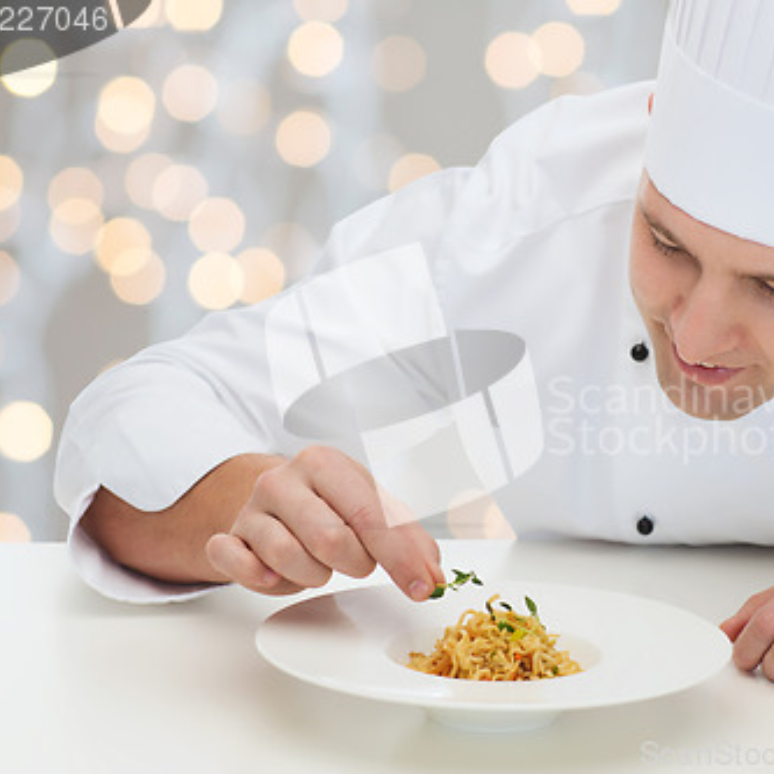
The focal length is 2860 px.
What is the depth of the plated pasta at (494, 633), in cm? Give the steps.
Endpoints: (405, 664), (580, 664)
Real size ≈ 9.1 cm
Size in the image = 580 - 405 = 175 px
Distance from the camera = focal length × real size / size in the image = 2860 × 9.1 / 175 = 148.7 cm
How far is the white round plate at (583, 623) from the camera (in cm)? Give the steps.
Endpoints: (260, 655), (732, 655)
Real size ≈ 24.3 cm
Size in the image = 732 - 260 = 472 px
Distance from the camera = focal length × real size / size in the image = 2860 × 24.3 / 472 = 147.2 cm
